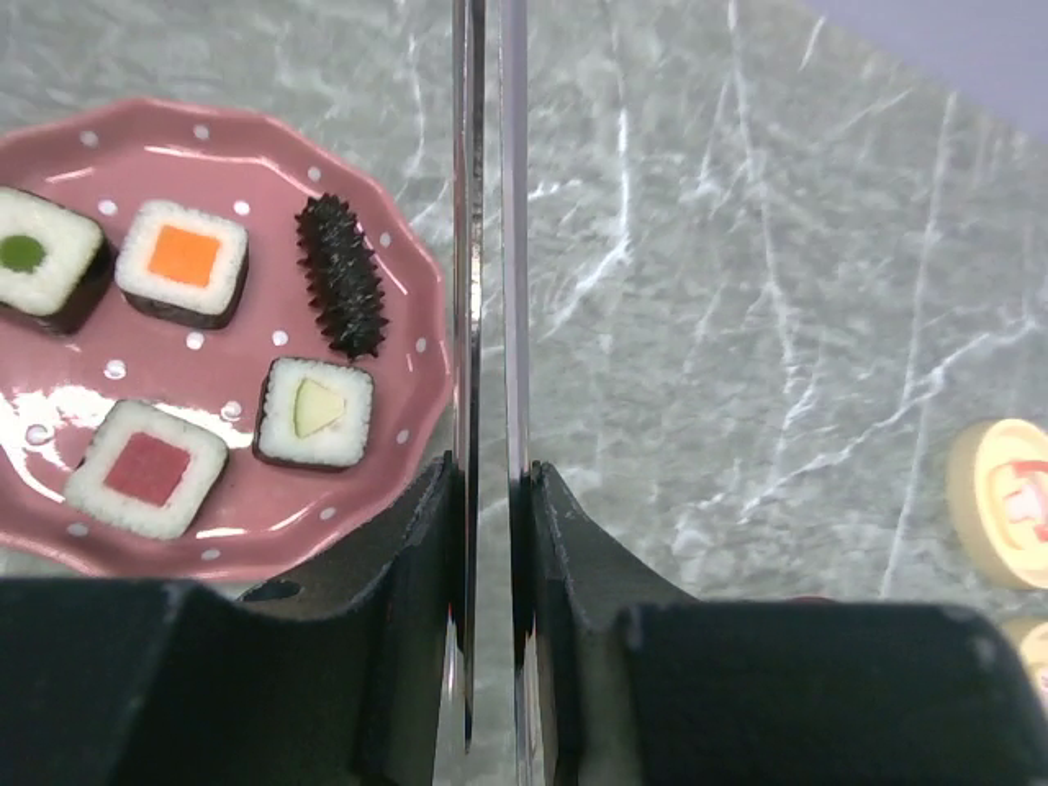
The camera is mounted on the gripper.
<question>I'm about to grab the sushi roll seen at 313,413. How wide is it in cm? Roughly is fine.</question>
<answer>4</answer>
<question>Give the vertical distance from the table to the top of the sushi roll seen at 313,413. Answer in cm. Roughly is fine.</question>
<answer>3</answer>
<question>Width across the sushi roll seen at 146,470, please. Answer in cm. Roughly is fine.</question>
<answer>4</answer>
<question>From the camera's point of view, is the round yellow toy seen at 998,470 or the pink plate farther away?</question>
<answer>round yellow toy</answer>
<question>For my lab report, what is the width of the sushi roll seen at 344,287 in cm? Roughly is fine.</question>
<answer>3</answer>
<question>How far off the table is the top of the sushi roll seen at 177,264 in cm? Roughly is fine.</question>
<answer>3</answer>
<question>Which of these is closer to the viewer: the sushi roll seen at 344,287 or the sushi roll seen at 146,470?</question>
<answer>sushi roll seen at 146,470</answer>
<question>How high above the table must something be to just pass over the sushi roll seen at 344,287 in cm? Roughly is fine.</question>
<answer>3</answer>
